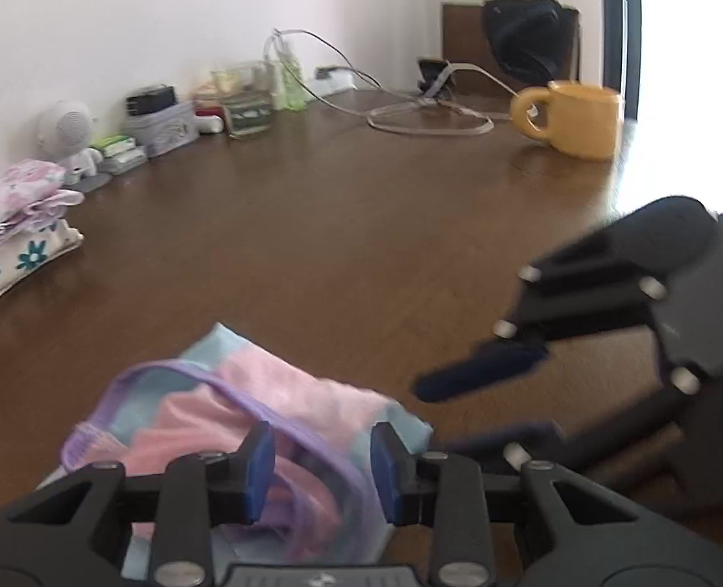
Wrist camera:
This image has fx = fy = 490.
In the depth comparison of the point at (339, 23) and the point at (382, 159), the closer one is the point at (382, 159).
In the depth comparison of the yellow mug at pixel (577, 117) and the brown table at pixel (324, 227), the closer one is the brown table.
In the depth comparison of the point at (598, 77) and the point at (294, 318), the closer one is the point at (294, 318).
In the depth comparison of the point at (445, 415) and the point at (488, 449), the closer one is the point at (488, 449).
